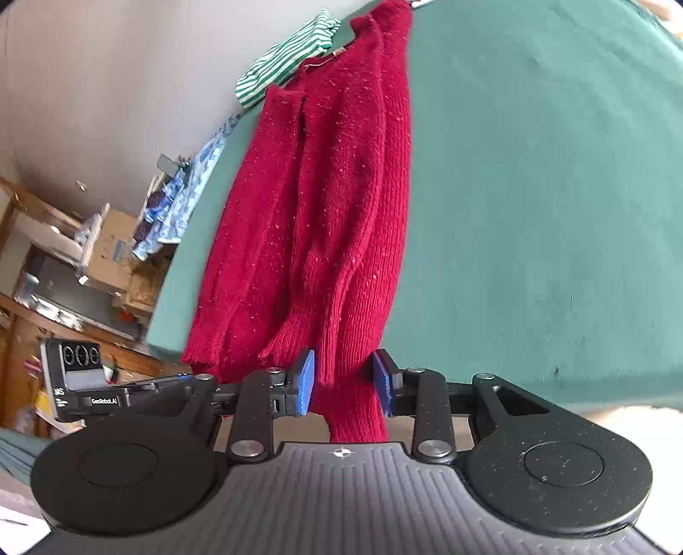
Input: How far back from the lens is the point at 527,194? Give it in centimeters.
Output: 13.2
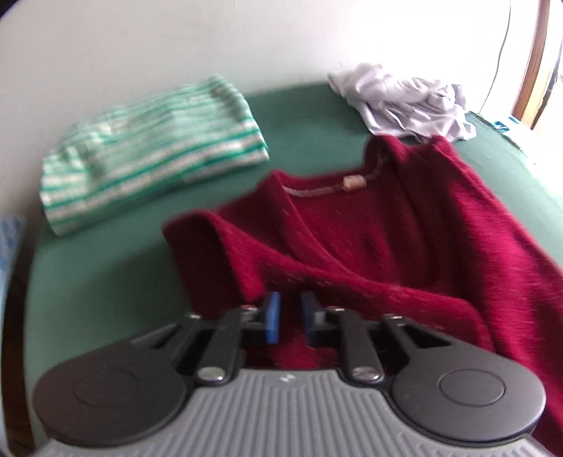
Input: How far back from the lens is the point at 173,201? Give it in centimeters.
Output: 24.2
